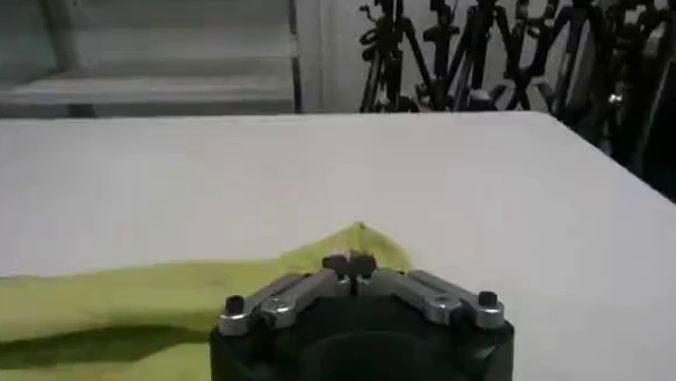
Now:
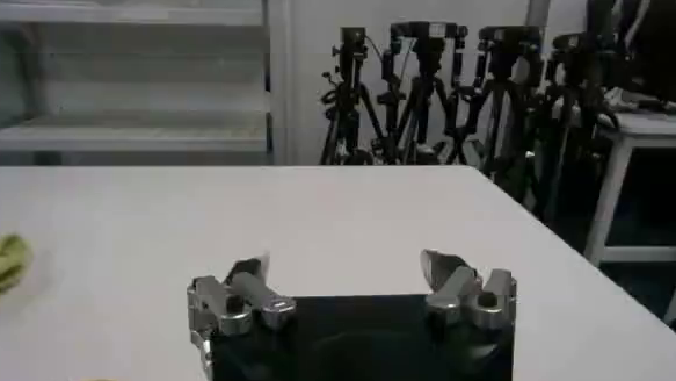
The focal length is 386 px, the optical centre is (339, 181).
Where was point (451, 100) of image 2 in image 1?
[515, 34]
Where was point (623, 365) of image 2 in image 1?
out of view
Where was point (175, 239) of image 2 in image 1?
[154, 208]
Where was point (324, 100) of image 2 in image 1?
[362, 41]
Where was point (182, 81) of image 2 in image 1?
[208, 25]
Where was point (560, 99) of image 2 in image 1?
[659, 28]
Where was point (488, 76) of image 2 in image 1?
[565, 1]
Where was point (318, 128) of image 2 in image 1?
[354, 72]
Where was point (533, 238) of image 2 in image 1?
[644, 214]
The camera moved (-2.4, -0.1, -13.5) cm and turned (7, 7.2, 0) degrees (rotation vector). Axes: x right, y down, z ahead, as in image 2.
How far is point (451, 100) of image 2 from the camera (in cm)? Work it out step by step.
Match in image 1: (515, 34)
Lens distortion: small
Without the rotation = (515, 34) rotated by (-7, -7.2, 0) degrees = (454, 91)
Disparity in y = 91 - 100 = -9 px, too small to triangulate
Estimated depth ≈ 137.9 cm
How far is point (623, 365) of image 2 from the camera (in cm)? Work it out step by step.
Match in image 1: out of view, so can't triangulate
Estimated depth ≈ 31.3 cm
